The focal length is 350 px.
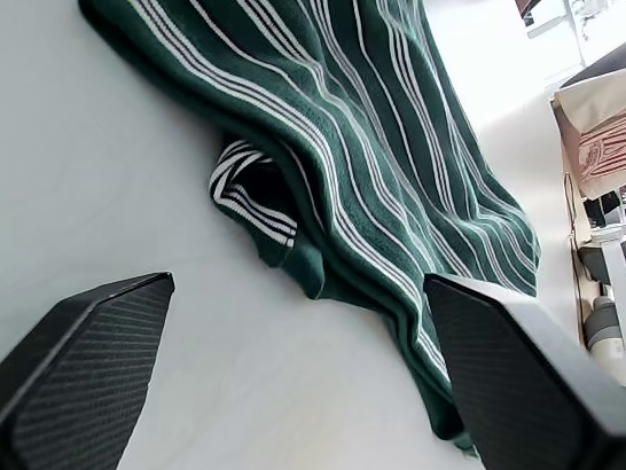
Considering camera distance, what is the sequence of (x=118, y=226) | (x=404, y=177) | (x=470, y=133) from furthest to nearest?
1. (x=470, y=133)
2. (x=404, y=177)
3. (x=118, y=226)

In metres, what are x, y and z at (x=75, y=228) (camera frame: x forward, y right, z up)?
(0.091, -0.063, 0.002)

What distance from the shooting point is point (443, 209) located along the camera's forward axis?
23.6 centimetres

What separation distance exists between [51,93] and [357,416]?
0.155 metres

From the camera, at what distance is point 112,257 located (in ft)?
0.313

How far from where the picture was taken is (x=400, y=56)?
0.204m

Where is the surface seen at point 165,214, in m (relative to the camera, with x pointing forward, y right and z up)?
(0.107, -0.046, 0.006)

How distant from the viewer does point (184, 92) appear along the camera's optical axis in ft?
0.376

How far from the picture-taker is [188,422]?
9.8 centimetres

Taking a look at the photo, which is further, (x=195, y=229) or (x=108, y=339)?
(x=195, y=229)

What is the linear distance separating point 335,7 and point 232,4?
0.240 feet

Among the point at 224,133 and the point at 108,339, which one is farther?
the point at 224,133

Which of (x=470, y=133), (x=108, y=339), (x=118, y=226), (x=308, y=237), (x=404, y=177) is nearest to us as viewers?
(x=108, y=339)

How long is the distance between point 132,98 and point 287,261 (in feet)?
0.234

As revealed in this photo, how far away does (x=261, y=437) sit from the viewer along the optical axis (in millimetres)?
113

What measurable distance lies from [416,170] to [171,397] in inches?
7.24

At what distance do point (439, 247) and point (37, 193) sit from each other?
20.4 cm

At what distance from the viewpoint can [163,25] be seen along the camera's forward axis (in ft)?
0.364

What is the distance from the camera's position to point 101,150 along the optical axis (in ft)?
0.326

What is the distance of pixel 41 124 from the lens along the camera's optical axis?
0.091 meters

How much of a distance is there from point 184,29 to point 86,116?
0.138 feet

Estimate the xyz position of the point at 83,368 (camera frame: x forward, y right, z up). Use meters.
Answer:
(0.059, -0.040, -0.023)

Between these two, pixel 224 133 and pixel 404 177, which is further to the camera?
pixel 404 177
